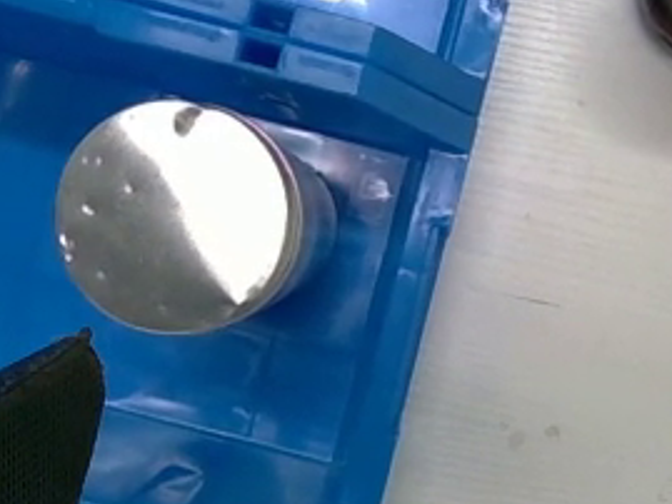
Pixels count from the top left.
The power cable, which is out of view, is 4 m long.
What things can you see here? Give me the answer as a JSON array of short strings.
["silver-topped cylinder", "blue plastic bin", "black gripper finger", "white surface", "dark object at the top right corner"]
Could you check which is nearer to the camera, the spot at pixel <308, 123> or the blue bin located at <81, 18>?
blue bin located at <81, 18>
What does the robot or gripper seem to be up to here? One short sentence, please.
It seems to be picking up a silver-topped cylinder from a blue bin or placing it there.
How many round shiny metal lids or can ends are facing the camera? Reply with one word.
One
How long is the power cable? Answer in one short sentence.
The power cable is 4 m long.
